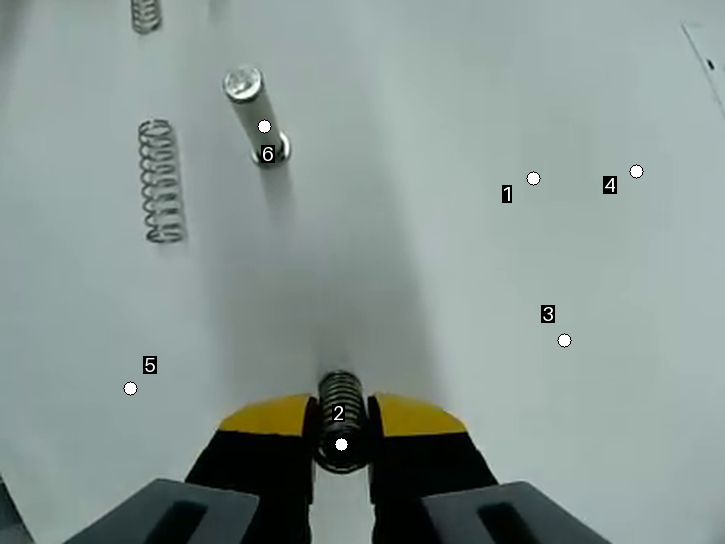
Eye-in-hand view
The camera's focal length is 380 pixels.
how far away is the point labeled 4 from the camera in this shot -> 6.6 inches.
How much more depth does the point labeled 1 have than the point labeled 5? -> 0.9 inches.
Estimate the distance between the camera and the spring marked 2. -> 4.1 inches.
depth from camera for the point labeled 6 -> 4.5 inches.
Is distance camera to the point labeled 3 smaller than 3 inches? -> No.
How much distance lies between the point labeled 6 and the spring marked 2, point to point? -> 4.0 inches.
